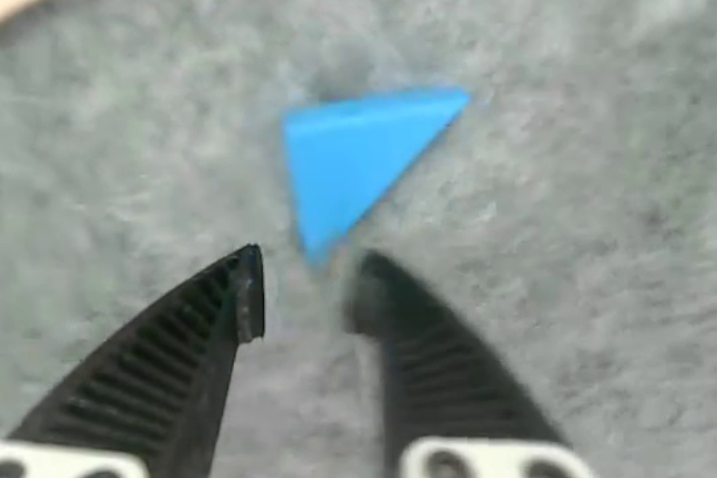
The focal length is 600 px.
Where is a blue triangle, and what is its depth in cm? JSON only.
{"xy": [356, 158], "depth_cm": 11.7}
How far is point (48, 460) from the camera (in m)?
0.067
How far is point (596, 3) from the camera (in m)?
0.110
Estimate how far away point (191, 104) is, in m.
0.120
